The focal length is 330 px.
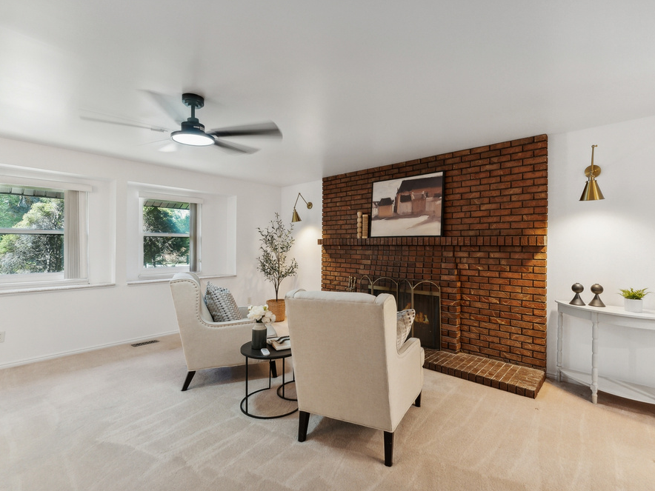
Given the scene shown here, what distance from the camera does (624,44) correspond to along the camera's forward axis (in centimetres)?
167

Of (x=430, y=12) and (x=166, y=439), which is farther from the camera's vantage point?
(x=166, y=439)

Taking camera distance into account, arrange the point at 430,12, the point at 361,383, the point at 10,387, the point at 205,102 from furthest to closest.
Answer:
the point at 10,387 > the point at 205,102 > the point at 361,383 > the point at 430,12

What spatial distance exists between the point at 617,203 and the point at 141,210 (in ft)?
18.4

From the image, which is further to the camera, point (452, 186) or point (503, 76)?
point (452, 186)

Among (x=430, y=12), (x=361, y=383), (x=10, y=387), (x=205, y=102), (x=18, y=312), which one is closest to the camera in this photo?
(x=430, y=12)

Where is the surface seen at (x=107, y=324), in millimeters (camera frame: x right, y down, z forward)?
(-2719, 979, 4239)

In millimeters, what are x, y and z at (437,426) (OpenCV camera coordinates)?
(783, 1279, 2278)

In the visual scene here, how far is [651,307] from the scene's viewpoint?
102 inches

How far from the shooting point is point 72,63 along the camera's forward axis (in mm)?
2049

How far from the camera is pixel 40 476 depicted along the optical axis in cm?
189

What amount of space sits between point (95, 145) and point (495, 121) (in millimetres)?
4100

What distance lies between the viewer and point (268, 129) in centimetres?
256

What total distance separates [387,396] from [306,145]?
2703 millimetres

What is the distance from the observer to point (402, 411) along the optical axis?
2046 mm

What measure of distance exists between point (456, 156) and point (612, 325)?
2205 millimetres

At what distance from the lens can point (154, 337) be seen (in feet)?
15.1

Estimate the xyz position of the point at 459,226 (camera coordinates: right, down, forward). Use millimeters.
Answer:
(1517, -220, 3687)

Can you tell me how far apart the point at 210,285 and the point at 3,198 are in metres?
2.61

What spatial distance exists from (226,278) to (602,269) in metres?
4.89

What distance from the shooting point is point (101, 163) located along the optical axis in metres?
4.16

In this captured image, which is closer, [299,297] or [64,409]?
[299,297]

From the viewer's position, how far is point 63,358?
3821mm
